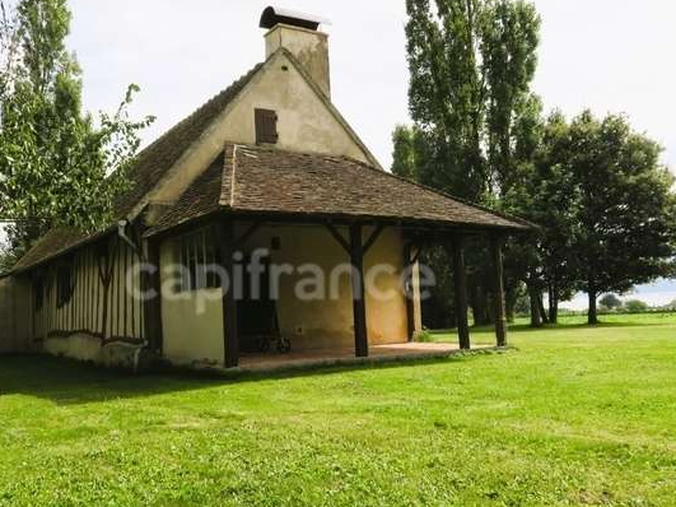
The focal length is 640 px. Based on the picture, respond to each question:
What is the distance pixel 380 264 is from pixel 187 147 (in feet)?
15.7

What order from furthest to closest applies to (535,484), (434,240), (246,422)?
(434,240)
(246,422)
(535,484)

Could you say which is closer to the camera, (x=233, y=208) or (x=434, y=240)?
(x=233, y=208)

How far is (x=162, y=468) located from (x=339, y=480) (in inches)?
51.0

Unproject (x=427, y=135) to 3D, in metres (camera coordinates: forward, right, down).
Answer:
(28.33, 3.88, -5.19)

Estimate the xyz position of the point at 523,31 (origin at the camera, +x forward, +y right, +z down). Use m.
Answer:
(25.16, 7.15, -8.61)

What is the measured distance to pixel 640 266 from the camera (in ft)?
88.5

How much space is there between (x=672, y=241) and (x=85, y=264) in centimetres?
2270

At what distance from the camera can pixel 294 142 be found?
45.8 feet

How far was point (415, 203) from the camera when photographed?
472 inches

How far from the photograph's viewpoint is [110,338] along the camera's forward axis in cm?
1328

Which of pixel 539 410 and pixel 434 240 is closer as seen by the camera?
pixel 539 410

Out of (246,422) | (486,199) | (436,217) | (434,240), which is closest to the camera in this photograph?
(246,422)

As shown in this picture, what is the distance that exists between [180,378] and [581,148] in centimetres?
2328

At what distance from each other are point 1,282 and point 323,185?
46.9ft

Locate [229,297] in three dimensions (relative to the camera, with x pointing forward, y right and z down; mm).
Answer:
(9712, -1668, 673)

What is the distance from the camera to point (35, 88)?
7.74 meters

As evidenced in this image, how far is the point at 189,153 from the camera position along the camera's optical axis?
12.2 metres

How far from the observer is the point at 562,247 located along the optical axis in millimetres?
26732

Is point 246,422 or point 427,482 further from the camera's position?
point 246,422

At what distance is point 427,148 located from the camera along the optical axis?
1135 inches

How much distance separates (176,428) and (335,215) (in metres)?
5.10

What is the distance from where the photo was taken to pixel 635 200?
1070 inches
